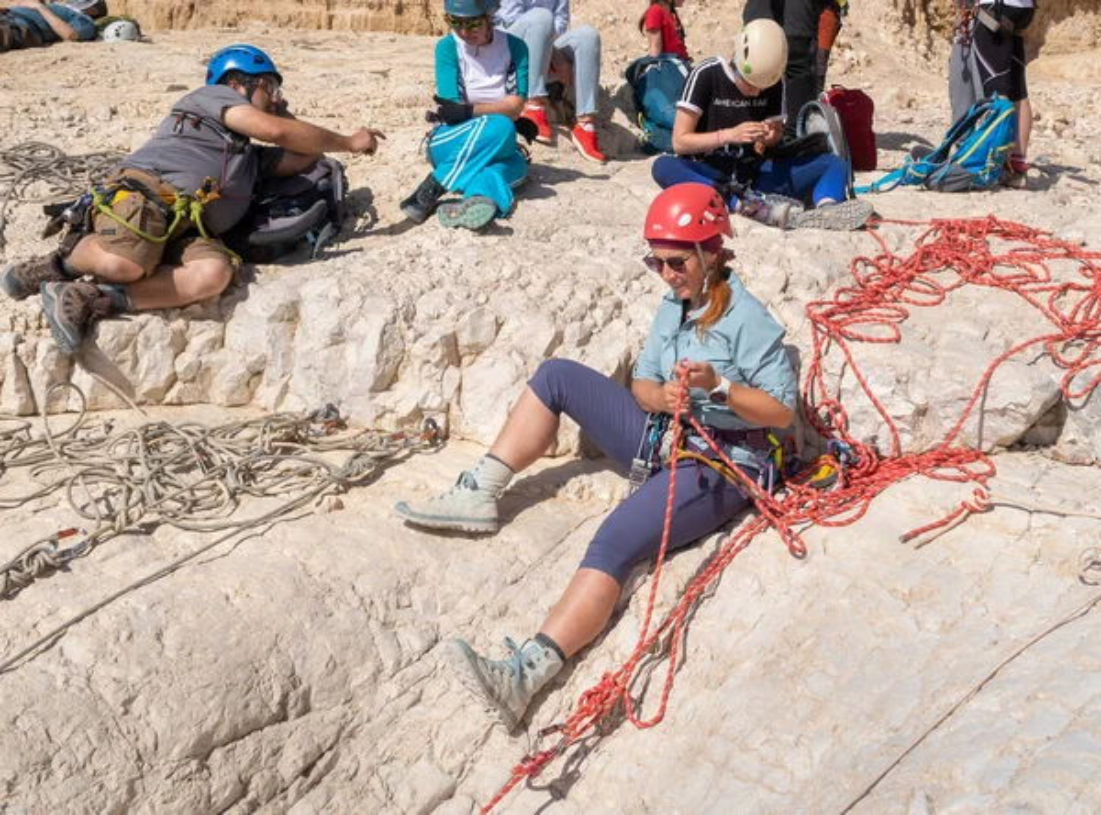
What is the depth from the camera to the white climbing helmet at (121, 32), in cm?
942.2
